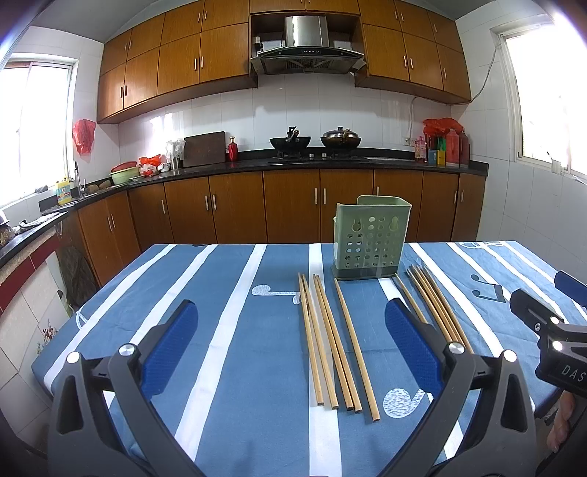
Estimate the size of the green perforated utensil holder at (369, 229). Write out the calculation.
True size ≈ 15.6 cm
Edges: (371, 278), (372, 195)
Size in pixels = √((372 - 371)² + (278 - 195)²) = 83 px
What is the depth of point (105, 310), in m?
0.30
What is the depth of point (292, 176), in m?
1.45
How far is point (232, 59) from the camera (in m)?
1.28
